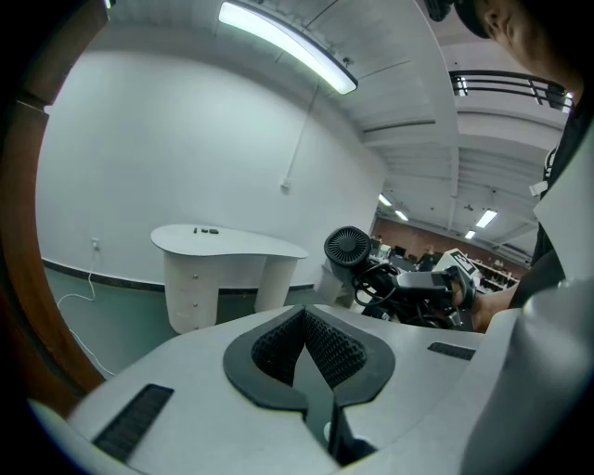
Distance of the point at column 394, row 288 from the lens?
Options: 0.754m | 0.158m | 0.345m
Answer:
0.158m
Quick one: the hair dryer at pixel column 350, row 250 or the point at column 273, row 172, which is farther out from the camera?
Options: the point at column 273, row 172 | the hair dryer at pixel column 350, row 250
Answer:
the point at column 273, row 172
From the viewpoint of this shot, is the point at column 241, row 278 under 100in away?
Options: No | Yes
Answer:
Yes
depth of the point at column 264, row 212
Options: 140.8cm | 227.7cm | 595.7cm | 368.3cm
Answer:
140.8cm
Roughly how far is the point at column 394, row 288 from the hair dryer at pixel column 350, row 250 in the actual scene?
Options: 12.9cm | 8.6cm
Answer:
8.6cm
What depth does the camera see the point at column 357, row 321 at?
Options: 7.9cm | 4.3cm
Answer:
7.9cm
